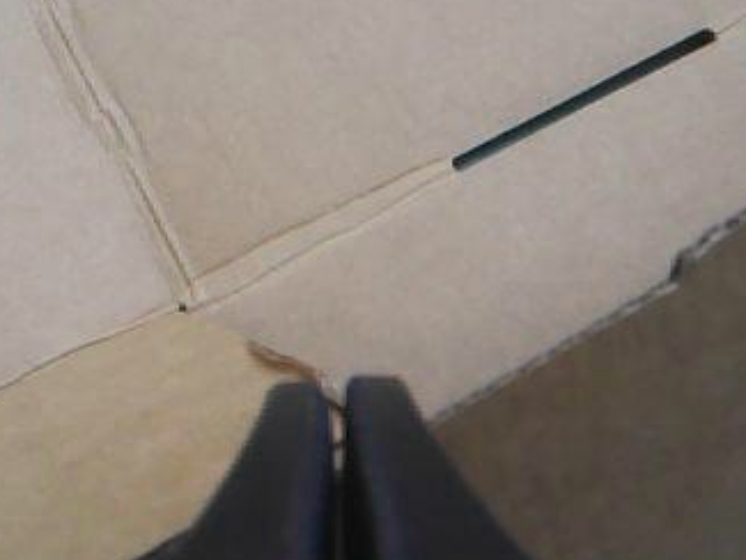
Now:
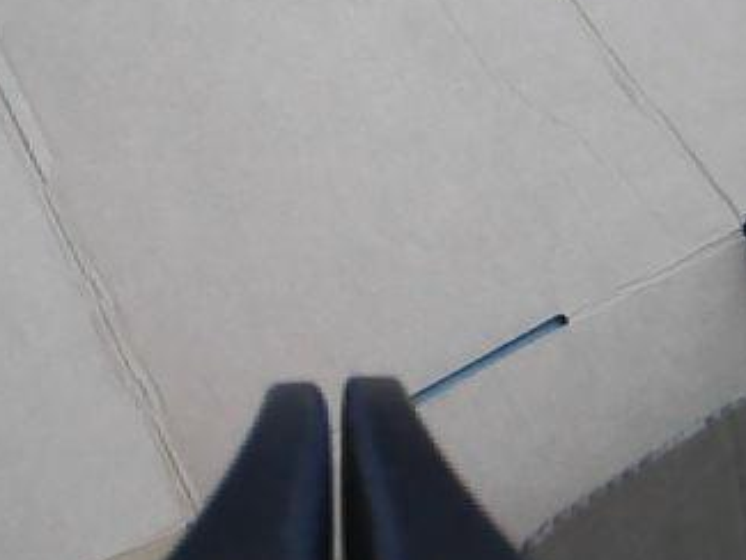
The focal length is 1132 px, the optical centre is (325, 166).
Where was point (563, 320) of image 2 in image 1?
[709, 36]
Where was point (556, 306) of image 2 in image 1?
[700, 16]
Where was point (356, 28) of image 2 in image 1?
out of view
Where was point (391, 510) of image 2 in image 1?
on the gripper
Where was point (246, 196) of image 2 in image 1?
out of view
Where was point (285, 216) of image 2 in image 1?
out of view
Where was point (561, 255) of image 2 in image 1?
out of view
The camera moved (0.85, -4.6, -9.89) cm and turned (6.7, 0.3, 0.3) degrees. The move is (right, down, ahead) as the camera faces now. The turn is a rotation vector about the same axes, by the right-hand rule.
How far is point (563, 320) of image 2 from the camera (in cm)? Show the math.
Same point in image 1: (709, 36)
Lens distortion: small
Corrected for the turn = (709, 36) rotated by (-6.7, -0.3, -0.3) degrees = (700, 167)
Disparity in y = 167 - 320 = -153 px
Pixels from centre = 167 - 166 = 1 px
Depth = (focal length × move down - pixels from centre × move ahead) / disparity = (1132 × (-4.6) - 1 × (-9.89)) / (-153) = (-5207.2 - (-9.89)) / (-153) = -5197.31 / (-153) = 34.0 cm
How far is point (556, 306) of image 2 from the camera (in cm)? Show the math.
Same point in image 1: (700, 16)
Lens distortion: small
Corrected for the turn = (700, 16) rotated by (-6.7, -0.3, -0.3) degrees = (690, 147)
Disparity in y = 147 - 306 = -159 px
Pixels from centre = 147 - 166 = -19 px
Depth = (focal length × move down - pixels from centre × move ahead) / disparity = (1132 × (-4.6) - (-19) × (-9.89)) / (-159) = (-5207.2 - 187.91) / (-159) = -5395.11 / (-159) = 33.9 cm
